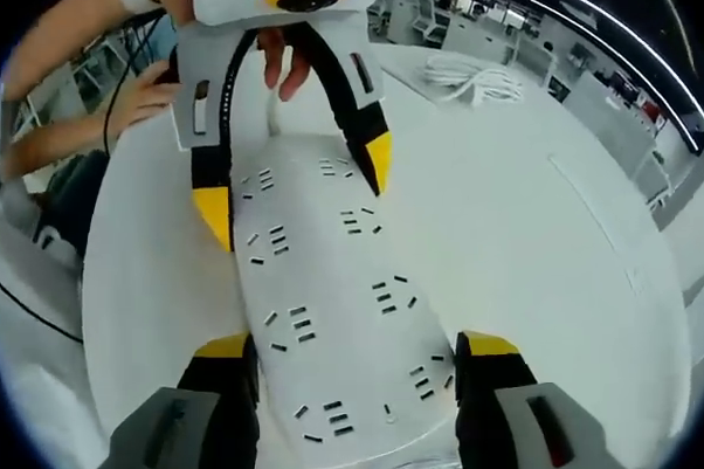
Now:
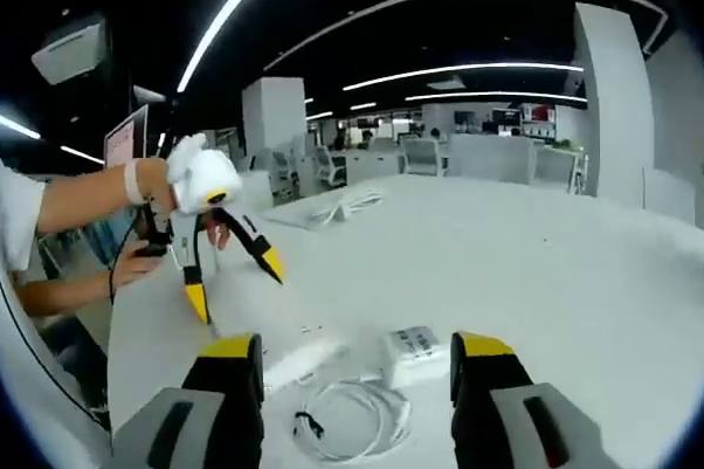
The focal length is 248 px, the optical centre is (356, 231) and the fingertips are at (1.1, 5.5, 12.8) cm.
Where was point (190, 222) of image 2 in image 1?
[222, 48]
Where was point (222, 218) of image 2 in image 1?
[305, 44]
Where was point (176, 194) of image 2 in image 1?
out of view
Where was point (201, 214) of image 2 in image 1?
[255, 31]
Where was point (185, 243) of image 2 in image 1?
[204, 94]
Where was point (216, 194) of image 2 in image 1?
out of view
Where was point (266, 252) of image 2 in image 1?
[374, 139]
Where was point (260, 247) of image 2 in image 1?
[368, 128]
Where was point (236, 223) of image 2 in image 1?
[334, 66]
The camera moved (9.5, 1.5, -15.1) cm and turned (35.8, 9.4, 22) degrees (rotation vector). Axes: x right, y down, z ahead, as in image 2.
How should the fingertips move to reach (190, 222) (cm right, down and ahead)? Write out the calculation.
In image 1: (222, 48)
Lens distortion: too large to triangulate
Estimated depth ~ 23.0 cm
Right of the camera ~ -18.5 cm
Down from the camera ~ -1.0 cm
From the fingertips = (right, down, depth) - fingertips = (-18.5, -1.0, 23.0) - (1.1, 5.5, 12.8) = (-19.6, -6.5, 10.2) cm
Would the fingertips close on that exact spot? no
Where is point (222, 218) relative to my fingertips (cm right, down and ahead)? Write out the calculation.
In image 1: (305, 44)
Lens distortion: too large to triangulate
Estimated depth ~ 27.3 cm
Right of the camera ~ -16.5 cm
Down from the camera ~ -1.7 cm
From the fingertips = (right, down, depth) - fingertips = (-16.5, -1.7, 27.3) - (1.1, 5.5, 12.8) = (-17.6, -7.2, 14.5) cm
Would the fingertips close on that exact spot? no
